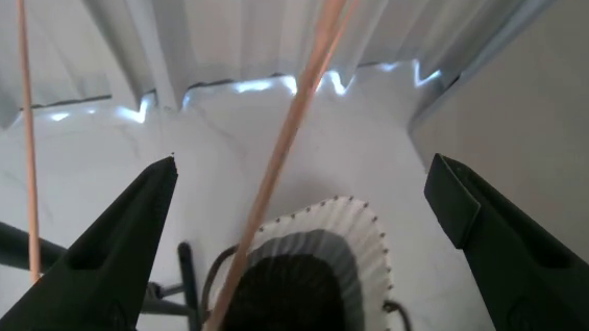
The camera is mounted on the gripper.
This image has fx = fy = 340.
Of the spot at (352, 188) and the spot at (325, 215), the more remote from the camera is the spot at (352, 188).
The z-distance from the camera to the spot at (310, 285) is 958 millimetres.
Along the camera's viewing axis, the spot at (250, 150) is 1195 millimetres out.
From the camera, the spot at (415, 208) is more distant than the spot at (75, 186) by 173 millimetres.
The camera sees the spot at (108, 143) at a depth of 1115 millimetres.
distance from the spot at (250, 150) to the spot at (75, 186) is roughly 581 millimetres
